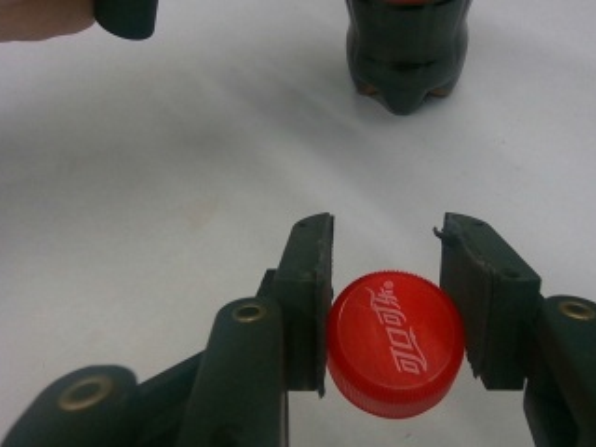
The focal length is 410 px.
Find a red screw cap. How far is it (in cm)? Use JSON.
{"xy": [395, 341], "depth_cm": 7.0}
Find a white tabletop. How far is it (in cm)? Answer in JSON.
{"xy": [144, 187], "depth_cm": 21.0}
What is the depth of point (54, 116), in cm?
24.4
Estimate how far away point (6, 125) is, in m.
0.244
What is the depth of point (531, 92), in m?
0.219
